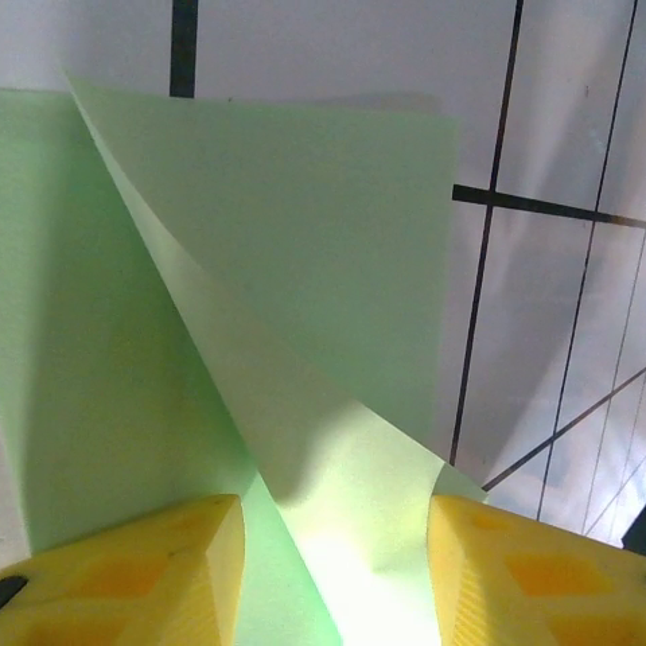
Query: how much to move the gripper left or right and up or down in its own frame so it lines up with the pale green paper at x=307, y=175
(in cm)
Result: Move 0.5cm left and 5.4cm up.
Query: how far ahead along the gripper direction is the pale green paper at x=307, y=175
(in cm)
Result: Around 2.8cm forward.
